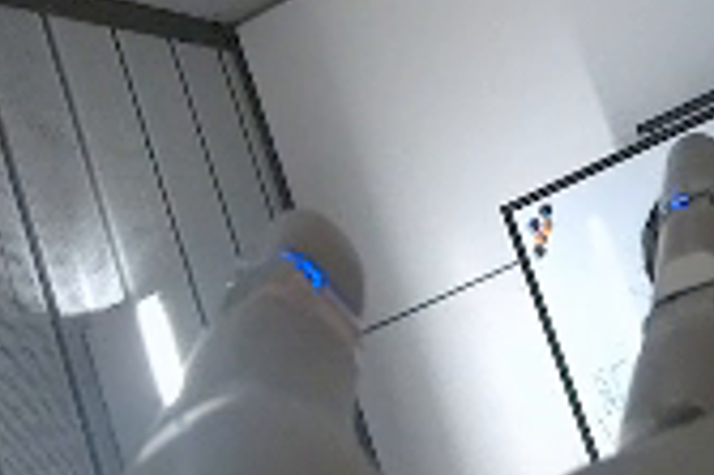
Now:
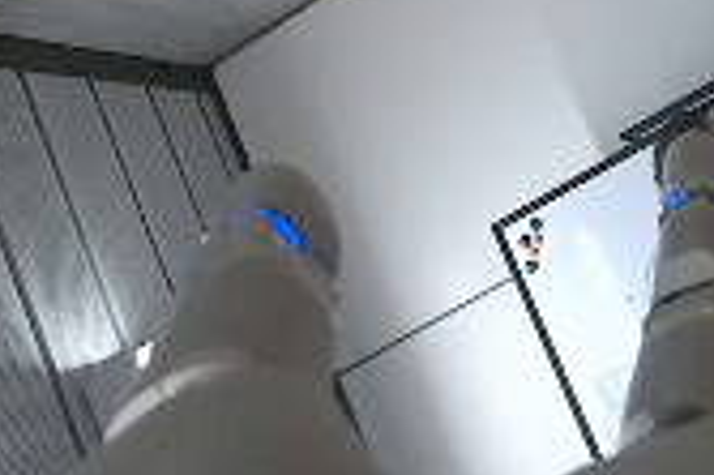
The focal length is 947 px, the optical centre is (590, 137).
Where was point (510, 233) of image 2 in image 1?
[520, 216]
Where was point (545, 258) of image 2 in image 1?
[552, 245]
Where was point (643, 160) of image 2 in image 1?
[657, 155]
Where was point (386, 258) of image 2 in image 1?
[394, 230]
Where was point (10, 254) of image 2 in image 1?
[21, 194]
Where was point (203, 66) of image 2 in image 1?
[226, 24]
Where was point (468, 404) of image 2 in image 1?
[467, 385]
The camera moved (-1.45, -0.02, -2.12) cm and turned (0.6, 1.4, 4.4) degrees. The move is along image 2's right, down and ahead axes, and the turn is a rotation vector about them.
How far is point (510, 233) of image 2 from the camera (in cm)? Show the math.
Match in image 1: (520, 216)
Lens distortion: small, but non-square pixels can throw off triangulation
Depth by eye ~ 211.0 cm
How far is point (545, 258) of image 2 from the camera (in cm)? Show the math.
Match in image 1: (552, 245)
Lens distortion: small, but non-square pixels can throw off triangulation
Depth by eye ~ 209.0 cm
